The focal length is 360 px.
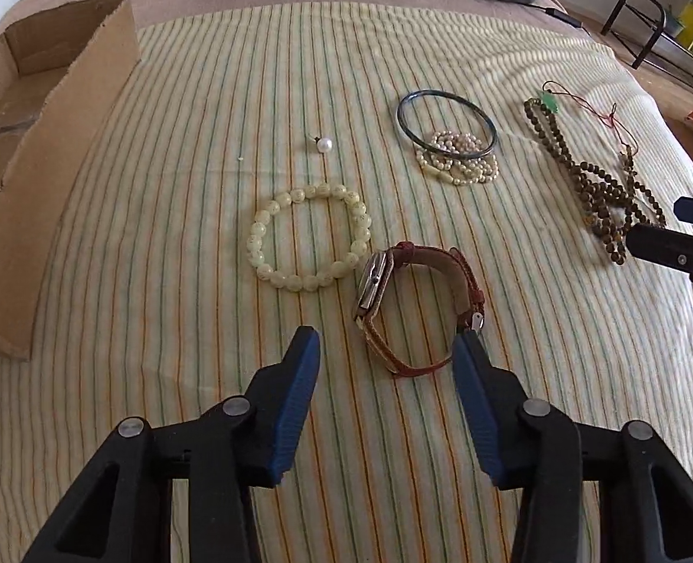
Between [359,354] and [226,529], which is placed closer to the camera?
[226,529]

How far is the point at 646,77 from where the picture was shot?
110.9cm

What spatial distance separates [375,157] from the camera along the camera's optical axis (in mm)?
204

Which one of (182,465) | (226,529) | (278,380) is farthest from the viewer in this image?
(278,380)

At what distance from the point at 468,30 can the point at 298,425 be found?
38.7 centimetres

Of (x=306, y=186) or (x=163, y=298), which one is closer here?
(x=163, y=298)

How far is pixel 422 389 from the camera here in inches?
6.11

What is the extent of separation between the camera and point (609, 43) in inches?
46.74

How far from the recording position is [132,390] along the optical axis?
0.140 meters

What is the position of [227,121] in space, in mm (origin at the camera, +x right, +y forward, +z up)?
(-77, 204, 98)

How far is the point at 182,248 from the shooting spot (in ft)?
0.552

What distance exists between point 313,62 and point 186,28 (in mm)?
142

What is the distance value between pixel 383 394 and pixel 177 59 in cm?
28.1

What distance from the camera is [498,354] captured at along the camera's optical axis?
0.165 m

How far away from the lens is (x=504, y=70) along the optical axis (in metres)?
0.269

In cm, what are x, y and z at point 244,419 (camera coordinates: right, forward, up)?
(-2.4, 7.7, -3.2)

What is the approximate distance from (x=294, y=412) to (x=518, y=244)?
0.161 metres

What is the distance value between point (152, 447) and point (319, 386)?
0.287 feet

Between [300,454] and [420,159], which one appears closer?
[300,454]

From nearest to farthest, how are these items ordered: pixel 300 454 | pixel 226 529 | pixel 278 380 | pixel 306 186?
pixel 226 529 < pixel 278 380 < pixel 300 454 < pixel 306 186

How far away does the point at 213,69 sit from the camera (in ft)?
0.742

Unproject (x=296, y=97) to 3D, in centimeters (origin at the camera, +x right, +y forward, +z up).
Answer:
(-3.6, 21.9, 12.1)

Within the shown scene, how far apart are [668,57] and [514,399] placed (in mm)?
2810
